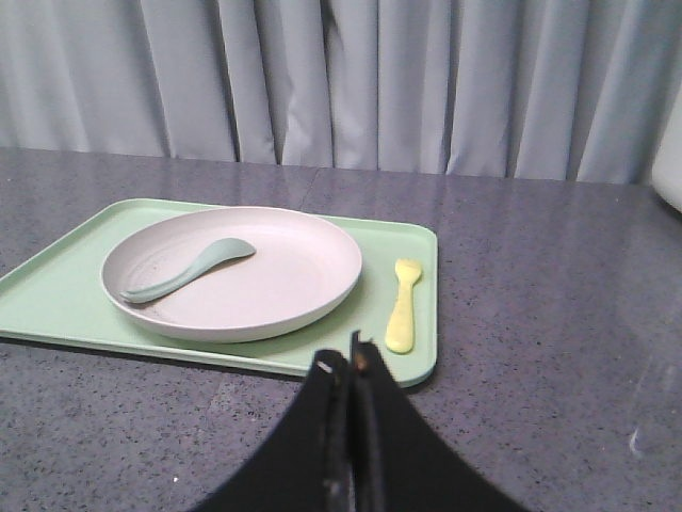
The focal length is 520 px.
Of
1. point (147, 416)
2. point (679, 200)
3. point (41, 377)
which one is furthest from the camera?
point (679, 200)

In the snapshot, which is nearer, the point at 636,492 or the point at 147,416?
the point at 636,492

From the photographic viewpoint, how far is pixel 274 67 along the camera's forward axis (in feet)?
2.536

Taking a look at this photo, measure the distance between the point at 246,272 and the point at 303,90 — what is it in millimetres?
374

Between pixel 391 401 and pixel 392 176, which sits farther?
pixel 392 176

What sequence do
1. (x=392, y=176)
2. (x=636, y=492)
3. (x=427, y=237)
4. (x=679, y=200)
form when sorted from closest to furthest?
1. (x=636, y=492)
2. (x=427, y=237)
3. (x=679, y=200)
4. (x=392, y=176)

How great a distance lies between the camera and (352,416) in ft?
0.308

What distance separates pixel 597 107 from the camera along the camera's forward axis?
0.728 meters

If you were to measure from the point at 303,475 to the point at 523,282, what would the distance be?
0.476 meters

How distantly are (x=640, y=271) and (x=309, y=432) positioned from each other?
1.802ft

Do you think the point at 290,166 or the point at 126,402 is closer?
the point at 126,402

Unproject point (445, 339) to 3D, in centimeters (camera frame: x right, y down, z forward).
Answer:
(8.7, 7.7, 42.2)

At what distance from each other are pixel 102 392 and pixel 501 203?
526mm

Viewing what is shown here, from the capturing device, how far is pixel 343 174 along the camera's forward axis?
78.3 cm

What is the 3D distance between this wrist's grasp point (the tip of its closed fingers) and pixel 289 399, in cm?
25.6

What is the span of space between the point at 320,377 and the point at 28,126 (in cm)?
91.8

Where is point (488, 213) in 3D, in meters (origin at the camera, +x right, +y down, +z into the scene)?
(0.190, -0.037, 0.660)

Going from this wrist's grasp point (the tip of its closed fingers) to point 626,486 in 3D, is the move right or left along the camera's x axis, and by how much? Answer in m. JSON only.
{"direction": "right", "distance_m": 0.161}

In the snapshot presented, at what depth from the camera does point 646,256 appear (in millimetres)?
563

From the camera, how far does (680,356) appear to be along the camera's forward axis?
40.8 centimetres

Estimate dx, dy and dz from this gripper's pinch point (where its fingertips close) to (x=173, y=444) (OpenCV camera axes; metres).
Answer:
(-0.103, 0.090, 0.206)

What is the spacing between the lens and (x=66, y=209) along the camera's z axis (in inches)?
25.19

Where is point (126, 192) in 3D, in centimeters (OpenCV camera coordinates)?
(-27.8, -6.7, 69.4)

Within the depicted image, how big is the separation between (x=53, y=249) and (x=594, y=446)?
1.626ft

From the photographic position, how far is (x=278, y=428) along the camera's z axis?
0.267ft

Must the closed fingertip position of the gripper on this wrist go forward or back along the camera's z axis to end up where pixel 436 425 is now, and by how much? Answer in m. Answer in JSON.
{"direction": "forward", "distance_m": 0.223}

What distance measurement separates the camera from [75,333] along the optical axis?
0.415 m
